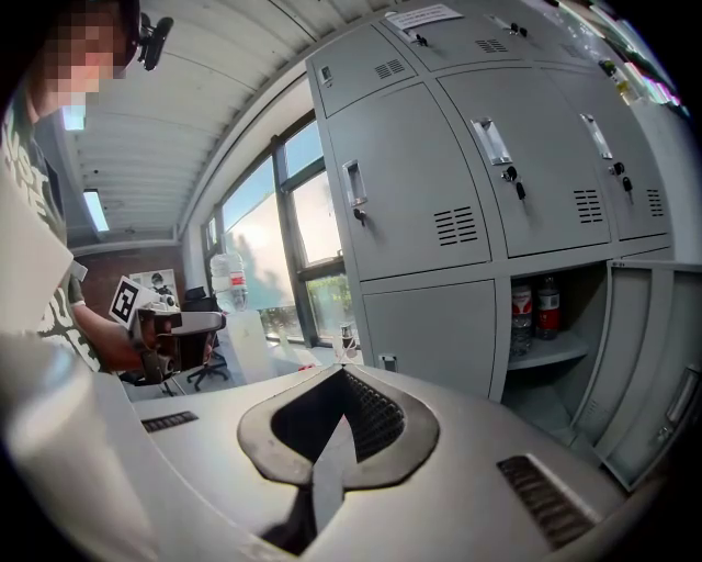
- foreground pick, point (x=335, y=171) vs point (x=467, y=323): point (x=467, y=323)
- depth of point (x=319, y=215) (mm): 1284
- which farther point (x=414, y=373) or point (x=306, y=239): point (x=306, y=239)
